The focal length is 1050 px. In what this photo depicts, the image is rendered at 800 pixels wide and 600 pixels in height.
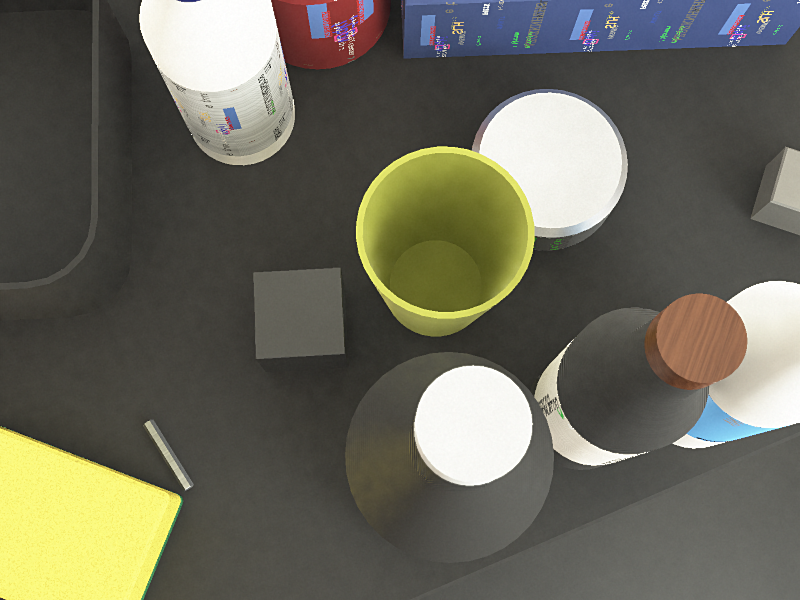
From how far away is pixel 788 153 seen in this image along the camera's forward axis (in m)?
0.571

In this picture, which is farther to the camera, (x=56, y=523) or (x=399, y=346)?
(x=399, y=346)

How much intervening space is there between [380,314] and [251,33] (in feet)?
0.575

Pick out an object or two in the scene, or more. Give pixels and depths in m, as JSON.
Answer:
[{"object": "can", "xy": [558, 161], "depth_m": 0.567}]

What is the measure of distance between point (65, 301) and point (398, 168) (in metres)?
0.194

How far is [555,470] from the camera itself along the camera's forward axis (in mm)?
566

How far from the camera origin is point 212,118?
534 millimetres

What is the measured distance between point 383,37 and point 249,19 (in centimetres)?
15.7

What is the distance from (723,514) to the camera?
4.656ft

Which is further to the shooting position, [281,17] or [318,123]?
[318,123]

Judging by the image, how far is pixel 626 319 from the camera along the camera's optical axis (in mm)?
421

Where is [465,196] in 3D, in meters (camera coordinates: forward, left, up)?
(0.528, -0.033, 0.052)

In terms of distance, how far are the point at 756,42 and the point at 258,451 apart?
370 millimetres

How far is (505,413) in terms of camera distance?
27.1 centimetres

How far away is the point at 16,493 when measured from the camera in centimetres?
52.3

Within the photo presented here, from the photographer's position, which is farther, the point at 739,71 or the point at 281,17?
the point at 739,71

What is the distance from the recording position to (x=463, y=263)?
586 millimetres

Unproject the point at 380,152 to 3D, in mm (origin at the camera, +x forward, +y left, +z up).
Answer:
(604, 11, 85)
